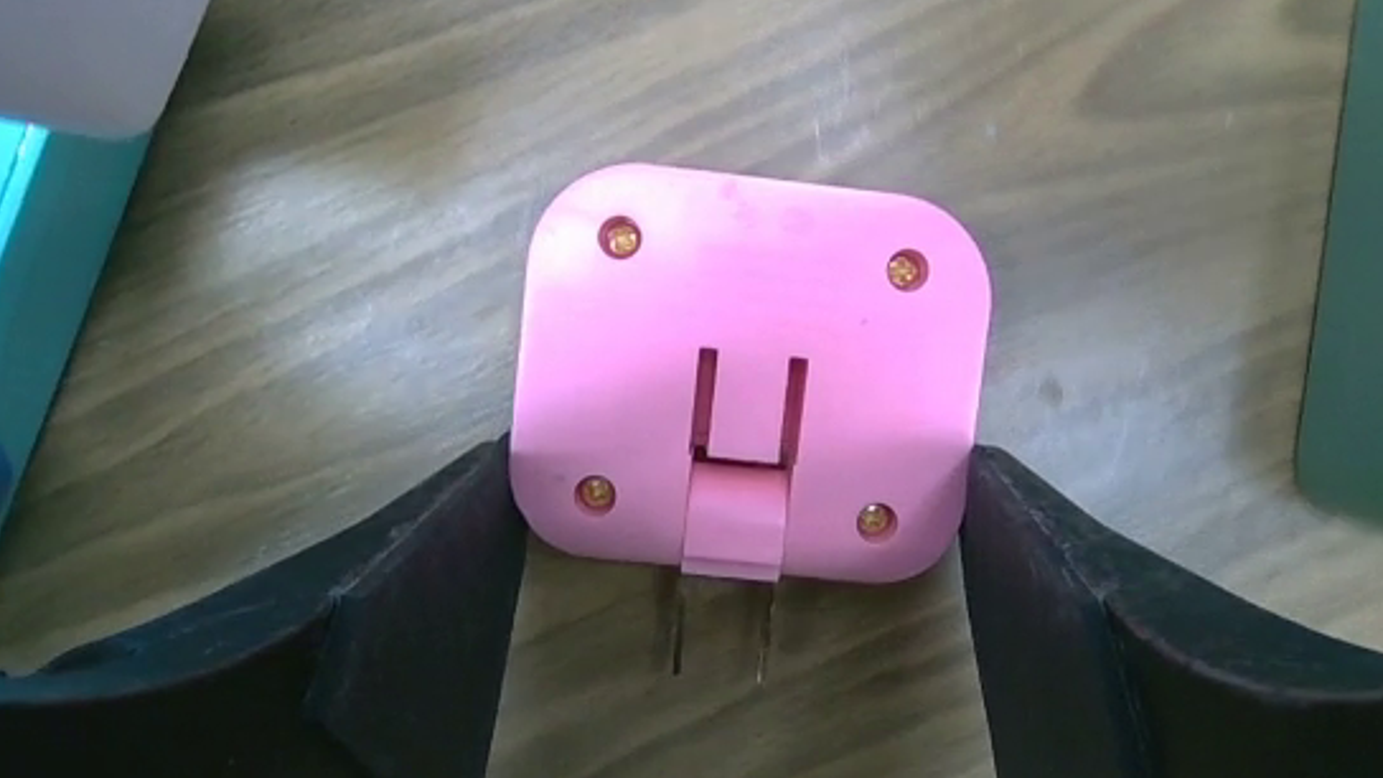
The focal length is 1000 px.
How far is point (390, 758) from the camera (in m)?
0.10
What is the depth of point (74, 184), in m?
0.13
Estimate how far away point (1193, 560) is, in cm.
16.0
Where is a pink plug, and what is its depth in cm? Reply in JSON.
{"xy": [753, 354], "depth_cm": 13.4}
